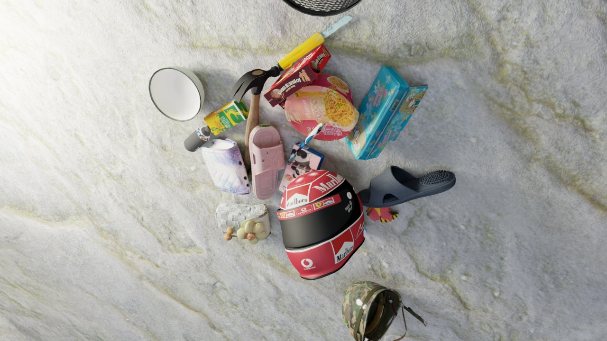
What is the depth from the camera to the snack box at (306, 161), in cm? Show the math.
Edge pixels: (301, 142), (283, 192)
Physical size across the view ≈ 14.8 cm
Size in pixels = √((301 - 283)² + (192 - 142)²) = 53 px
Focal length ≈ 440 px
Distance from the camera = focal length · physical size / size in pixels = 440 · 14.8 / 53 = 122.9 cm
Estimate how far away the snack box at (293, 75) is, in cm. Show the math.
Edge pixels: (267, 100), (329, 52)
Physical size across the view ≈ 18.5 cm
Size in pixels = √((329 - 267)² + (100 - 52)²) = 78 px
Distance from the camera = focal length · physical size / size in pixels = 440 · 18.5 / 78 = 104.4 cm
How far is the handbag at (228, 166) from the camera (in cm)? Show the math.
Edge pixels: (217, 138), (235, 194)
Physical size across the view ≈ 17.2 cm
Size in pixels = √((235 - 217)² + (194 - 138)²) = 59 px
Distance from the camera = focal length · physical size / size in pixels = 440 · 17.2 / 59 = 128.3 cm
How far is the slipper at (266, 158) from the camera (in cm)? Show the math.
Edge pixels: (263, 124), (270, 198)
Physical size across the view ≈ 20.6 cm
Size in pixels = √((270 - 263)² + (198 - 124)²) = 74 px
Distance from the camera = focal length · physical size / size in pixels = 440 · 20.6 / 74 = 122.5 cm
